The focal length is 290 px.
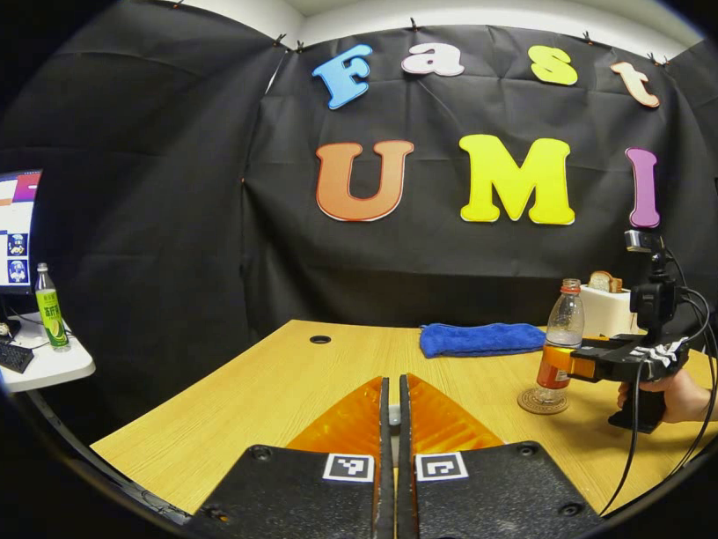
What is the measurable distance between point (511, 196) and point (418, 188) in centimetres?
28.2

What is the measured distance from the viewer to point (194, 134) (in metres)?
0.716

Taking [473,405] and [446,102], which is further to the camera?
[446,102]

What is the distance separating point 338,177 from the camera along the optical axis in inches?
34.08

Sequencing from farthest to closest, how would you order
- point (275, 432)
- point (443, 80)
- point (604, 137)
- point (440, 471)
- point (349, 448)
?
point (443, 80), point (604, 137), point (275, 432), point (349, 448), point (440, 471)

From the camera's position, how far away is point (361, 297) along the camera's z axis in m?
0.847

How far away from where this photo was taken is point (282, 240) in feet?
2.976

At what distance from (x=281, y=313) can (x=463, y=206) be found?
0.711 m

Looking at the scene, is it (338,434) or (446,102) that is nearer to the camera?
(338,434)

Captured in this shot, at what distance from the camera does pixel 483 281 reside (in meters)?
0.734

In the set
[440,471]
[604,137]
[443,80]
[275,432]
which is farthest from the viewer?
[443,80]

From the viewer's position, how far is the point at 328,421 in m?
0.099

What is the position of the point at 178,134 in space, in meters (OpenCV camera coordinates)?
(-0.600, -0.475, 0.661)

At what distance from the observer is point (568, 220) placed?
2.114 ft

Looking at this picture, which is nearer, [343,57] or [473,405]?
[473,405]

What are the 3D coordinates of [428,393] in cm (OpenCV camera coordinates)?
(3.2, 6.8, 12.0)

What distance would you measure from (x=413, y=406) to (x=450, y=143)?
86.9 cm

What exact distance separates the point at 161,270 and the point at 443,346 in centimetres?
80.5

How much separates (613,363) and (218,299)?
991 mm

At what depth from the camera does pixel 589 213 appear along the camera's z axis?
2.019 feet

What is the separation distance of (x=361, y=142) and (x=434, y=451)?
3.137 feet

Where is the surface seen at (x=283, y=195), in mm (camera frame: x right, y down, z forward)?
(-259, -280, 895)

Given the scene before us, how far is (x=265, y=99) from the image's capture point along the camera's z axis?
934mm
